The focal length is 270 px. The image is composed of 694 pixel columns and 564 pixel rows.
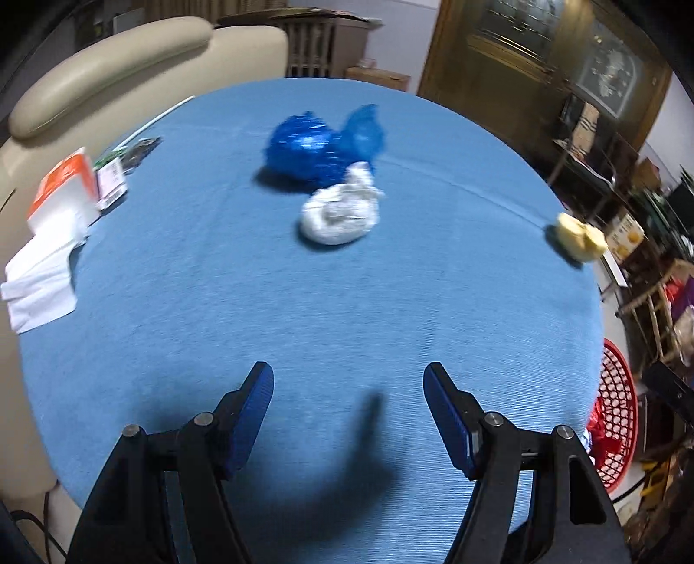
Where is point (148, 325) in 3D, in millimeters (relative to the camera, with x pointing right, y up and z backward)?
(-142, -19, -154)

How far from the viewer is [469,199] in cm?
27.1

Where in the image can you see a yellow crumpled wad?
[579,236]

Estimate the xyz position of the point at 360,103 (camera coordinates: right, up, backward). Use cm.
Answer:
(2.7, 36.6, -40.5)

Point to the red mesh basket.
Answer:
[615, 398]

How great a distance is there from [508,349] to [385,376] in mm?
104

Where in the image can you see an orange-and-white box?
(65, 191)

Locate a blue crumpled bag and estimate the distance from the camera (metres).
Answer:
(319, 147), 0.202 metres

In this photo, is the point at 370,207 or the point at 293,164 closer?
the point at 370,207

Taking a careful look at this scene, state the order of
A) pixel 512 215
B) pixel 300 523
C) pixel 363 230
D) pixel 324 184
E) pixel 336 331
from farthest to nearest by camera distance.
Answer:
pixel 512 215 > pixel 324 184 > pixel 363 230 > pixel 336 331 > pixel 300 523

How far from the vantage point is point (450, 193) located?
0.27 m

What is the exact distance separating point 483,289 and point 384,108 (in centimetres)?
40.5

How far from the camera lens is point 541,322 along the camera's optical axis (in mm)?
194

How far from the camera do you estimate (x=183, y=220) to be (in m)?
0.21

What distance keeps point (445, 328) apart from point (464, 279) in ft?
0.18

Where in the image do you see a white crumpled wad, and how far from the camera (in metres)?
(341, 213), 0.178 metres

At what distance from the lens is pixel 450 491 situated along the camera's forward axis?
0.12m

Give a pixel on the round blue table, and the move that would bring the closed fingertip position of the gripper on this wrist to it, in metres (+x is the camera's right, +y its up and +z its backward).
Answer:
[347,313], offset (0.001, 0.025, -0.048)

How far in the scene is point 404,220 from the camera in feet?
0.77

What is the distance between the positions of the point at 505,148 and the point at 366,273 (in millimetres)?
478

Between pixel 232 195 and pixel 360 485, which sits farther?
pixel 232 195

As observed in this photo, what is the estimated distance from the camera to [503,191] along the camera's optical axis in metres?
0.30

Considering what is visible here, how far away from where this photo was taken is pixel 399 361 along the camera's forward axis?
0.541ft
